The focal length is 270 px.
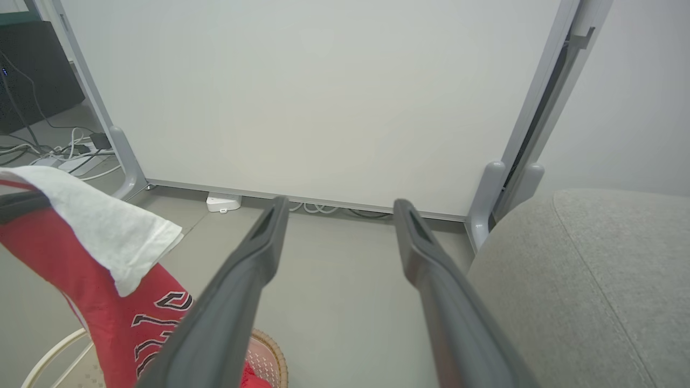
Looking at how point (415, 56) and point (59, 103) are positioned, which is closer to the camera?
point (415, 56)

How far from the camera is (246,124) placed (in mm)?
607

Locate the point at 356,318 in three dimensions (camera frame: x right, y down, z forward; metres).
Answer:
(0.026, 0.254, 0.524)

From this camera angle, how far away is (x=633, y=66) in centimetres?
41.7

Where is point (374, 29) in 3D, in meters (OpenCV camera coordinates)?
(0.056, -0.283, 0.456)

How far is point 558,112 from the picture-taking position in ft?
1.595

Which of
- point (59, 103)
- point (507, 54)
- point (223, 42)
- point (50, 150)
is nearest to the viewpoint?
point (507, 54)

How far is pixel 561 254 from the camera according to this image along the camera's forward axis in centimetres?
25.0

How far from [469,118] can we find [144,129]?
77.6cm

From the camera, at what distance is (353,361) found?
1.506 ft

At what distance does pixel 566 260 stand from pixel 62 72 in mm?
2153

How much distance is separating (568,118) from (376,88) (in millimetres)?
372

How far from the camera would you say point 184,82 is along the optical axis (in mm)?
571

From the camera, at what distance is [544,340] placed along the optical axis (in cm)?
22.1

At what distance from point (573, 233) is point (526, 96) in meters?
0.327

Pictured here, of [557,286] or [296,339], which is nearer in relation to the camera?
[557,286]

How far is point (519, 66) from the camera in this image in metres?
0.450

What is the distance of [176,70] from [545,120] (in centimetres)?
76.5

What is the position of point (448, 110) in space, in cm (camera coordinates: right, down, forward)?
(20.8, -15.9, 51.6)

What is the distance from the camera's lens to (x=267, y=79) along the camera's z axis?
0.539 m

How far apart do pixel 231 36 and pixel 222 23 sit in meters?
0.026

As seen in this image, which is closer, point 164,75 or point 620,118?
point 620,118

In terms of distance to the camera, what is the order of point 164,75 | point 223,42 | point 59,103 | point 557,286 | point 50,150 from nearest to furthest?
point 557,286, point 223,42, point 164,75, point 50,150, point 59,103
